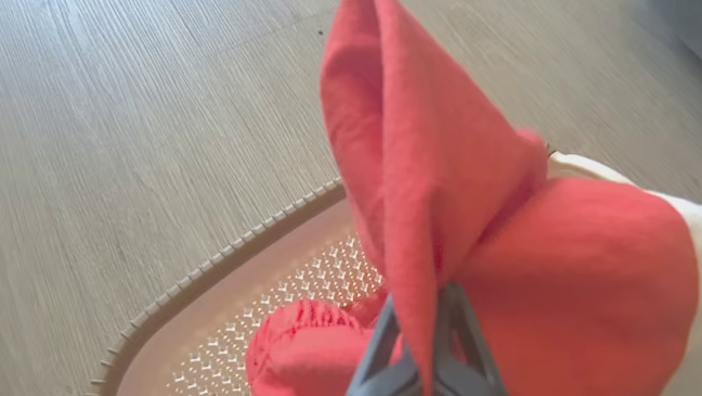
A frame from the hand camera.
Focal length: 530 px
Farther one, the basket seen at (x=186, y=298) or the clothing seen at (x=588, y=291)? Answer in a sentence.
Checking the basket seen at (x=186, y=298) against the clothing seen at (x=588, y=291), the farther from the camera turns out to be the basket.
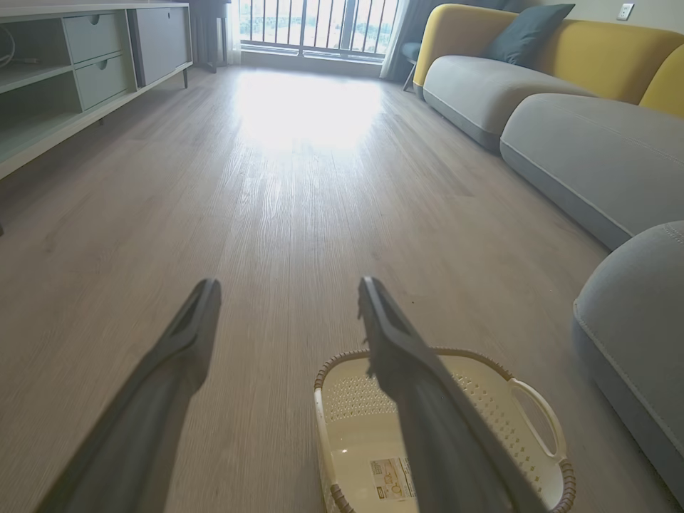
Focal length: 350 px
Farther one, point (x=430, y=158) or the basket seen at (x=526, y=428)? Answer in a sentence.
Checking point (x=430, y=158) against the basket seen at (x=526, y=428), the farther from the camera turns out to be point (x=430, y=158).
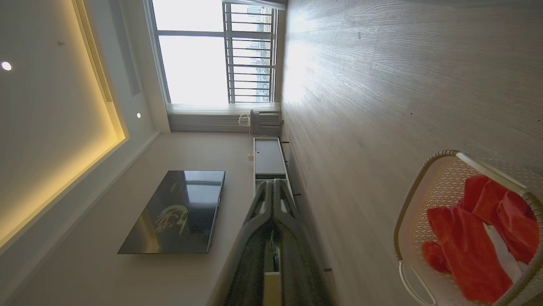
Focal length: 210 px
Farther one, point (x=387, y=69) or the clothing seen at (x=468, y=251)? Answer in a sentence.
Checking point (x=387, y=69) against the clothing seen at (x=468, y=251), the farther from the camera turns out to be point (x=387, y=69).
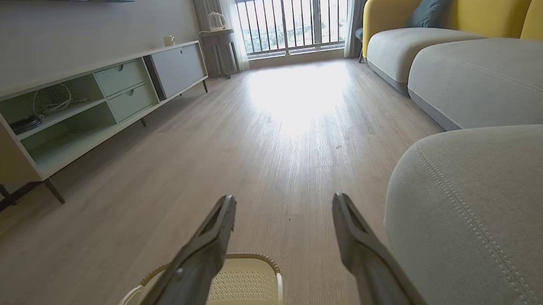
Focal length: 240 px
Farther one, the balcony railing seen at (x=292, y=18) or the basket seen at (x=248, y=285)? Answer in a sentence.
Checking the balcony railing seen at (x=292, y=18) against the basket seen at (x=248, y=285), the farther from the camera turns out to be the balcony railing.
